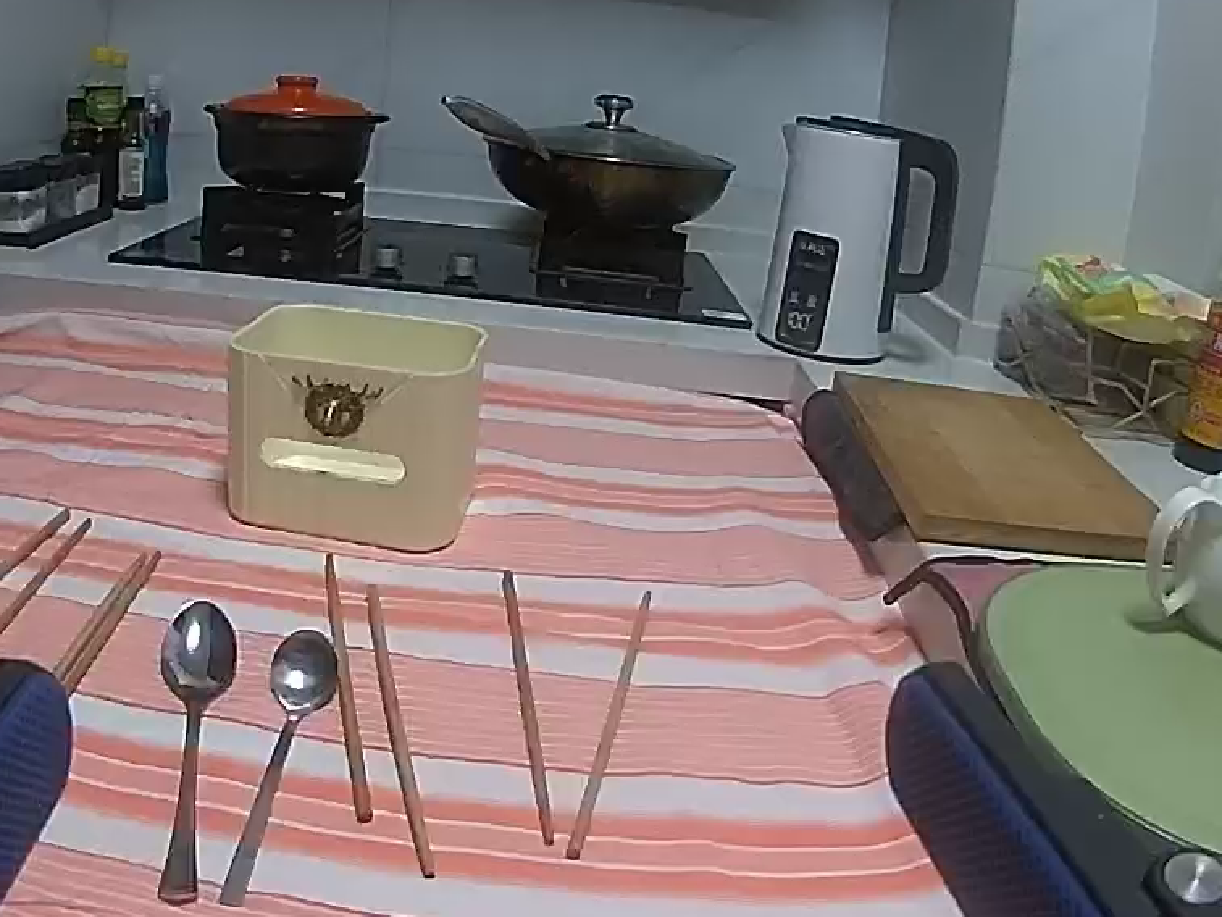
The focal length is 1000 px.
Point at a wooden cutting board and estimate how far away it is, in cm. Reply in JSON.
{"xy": [979, 467], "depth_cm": 65.1}
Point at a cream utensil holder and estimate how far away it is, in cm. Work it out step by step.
Pixel: (351, 409)
Edges: (228, 412), (476, 441)
Span in pixels = √((476 − 228)² + (441 − 412)²) = 250 px
Real span ≈ 16.4 cm
Distance = focal length × real span ÷ span in pixels = 1000 × 16.4 ÷ 250 = 65.6 cm
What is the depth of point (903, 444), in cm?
68.9
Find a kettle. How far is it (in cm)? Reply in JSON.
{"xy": [835, 263], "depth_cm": 93.5}
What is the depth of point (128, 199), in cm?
145.6
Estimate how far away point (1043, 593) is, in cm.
48.1
